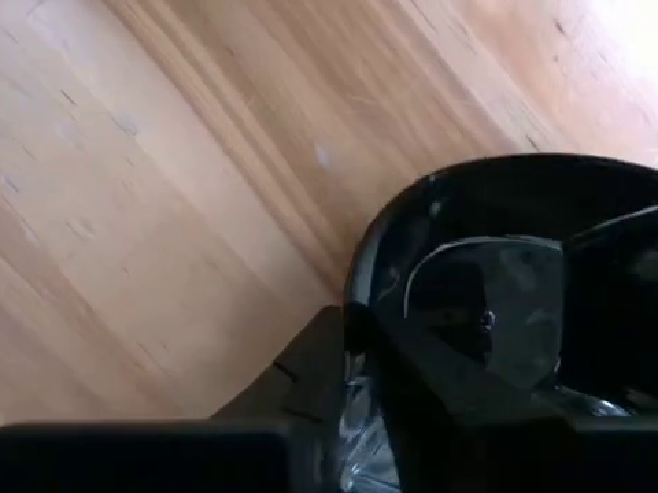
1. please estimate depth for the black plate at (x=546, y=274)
4.7 in
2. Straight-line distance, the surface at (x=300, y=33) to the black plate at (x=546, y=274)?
3.6 in
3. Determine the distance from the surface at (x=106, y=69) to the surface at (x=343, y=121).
2.4 in
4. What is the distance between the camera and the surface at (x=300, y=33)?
4.5 in
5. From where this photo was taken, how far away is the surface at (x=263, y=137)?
4.5 in
